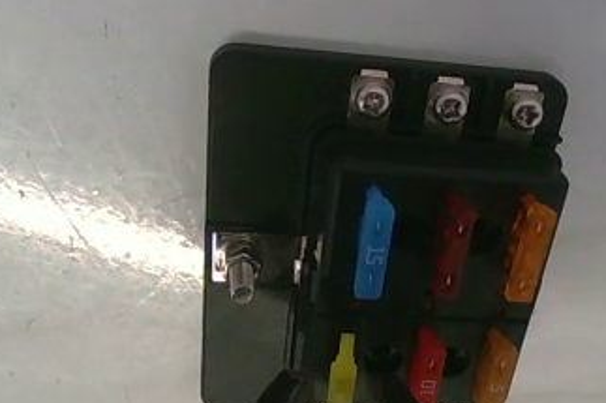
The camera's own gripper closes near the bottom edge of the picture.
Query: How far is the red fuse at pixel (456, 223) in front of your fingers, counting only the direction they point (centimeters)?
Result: 1.8 centimeters in the pointing direction.
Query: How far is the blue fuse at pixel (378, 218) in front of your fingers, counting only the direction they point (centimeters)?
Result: 1.4 centimeters in the pointing direction.
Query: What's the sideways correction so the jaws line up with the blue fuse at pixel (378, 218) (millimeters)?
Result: Something like 10 millimeters to the right.
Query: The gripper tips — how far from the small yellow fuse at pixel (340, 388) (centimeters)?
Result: Approximately 0.4 centimeters.
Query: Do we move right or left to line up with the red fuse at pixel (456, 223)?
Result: Confirmed: right.
